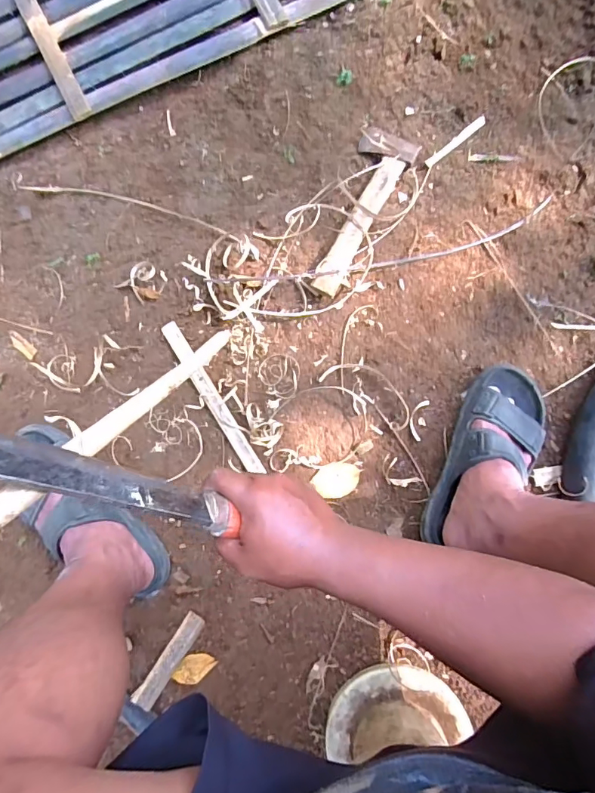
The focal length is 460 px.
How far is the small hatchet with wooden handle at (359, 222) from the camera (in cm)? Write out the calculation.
Endpoints: (394, 136), (316, 292)
True span ≈ 26.3 cm
Apparent span = sqrt((394 - 316)^2 + (292 - 136)^2) = 174 px
Distance from the camera = focal length * true span / apparent span = 460 * 26.3 / 174 = 69.5 cm
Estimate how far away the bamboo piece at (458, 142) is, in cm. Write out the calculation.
Endpoints: (426, 166), (485, 118)
True span ≈ 11.9 cm
Apparent span = sqrt((485 - 426)^2 + (166 - 118)^2) = 76 px
Distance from the camera = focal length * true span / apparent span = 460 * 11.9 / 76 = 72.0 cm
